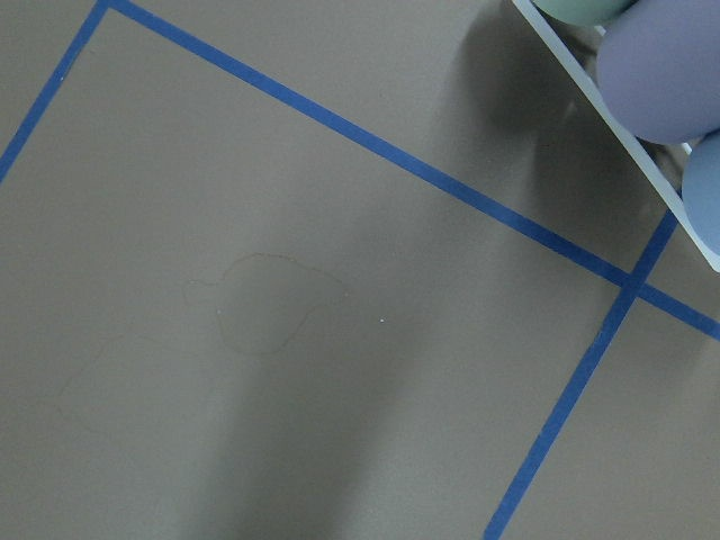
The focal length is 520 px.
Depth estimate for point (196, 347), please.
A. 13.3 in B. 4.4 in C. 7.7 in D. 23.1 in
A
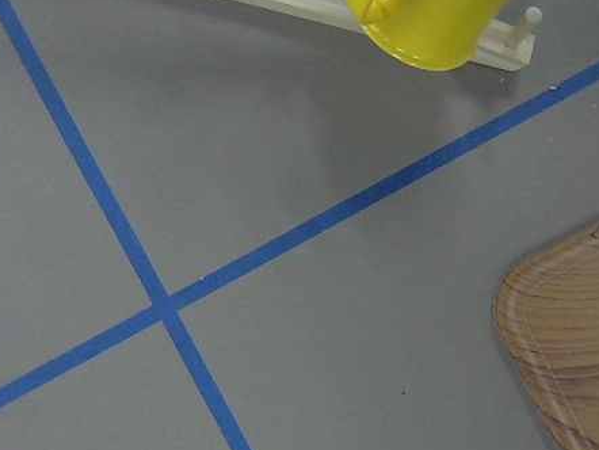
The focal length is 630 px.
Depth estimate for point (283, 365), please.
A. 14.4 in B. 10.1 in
A
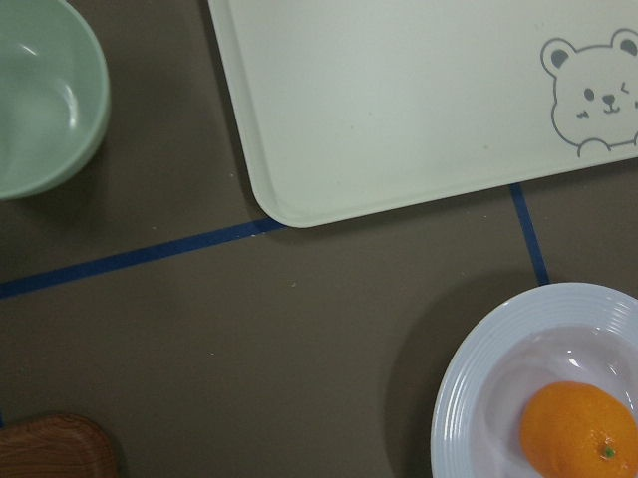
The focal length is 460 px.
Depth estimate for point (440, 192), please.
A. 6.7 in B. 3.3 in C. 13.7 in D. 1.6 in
C
